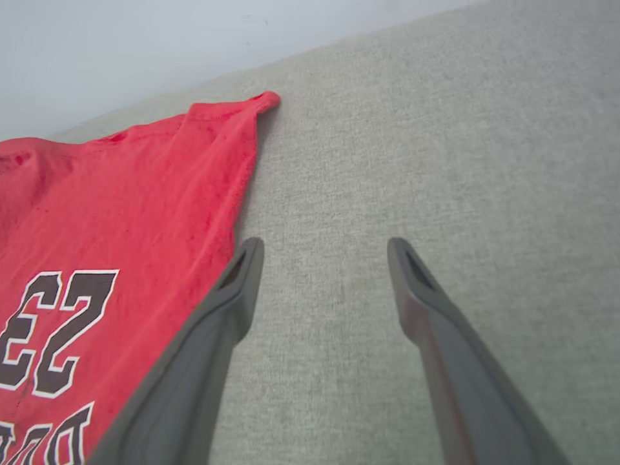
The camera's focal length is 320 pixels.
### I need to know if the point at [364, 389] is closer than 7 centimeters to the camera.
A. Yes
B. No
B

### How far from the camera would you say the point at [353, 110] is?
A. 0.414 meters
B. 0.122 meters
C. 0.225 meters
C

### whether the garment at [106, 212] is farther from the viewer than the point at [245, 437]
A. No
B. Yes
B

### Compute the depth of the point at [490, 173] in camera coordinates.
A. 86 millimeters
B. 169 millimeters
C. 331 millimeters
B

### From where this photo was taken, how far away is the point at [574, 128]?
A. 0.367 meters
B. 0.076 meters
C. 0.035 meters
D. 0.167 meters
D

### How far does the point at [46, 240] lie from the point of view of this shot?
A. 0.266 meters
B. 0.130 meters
A

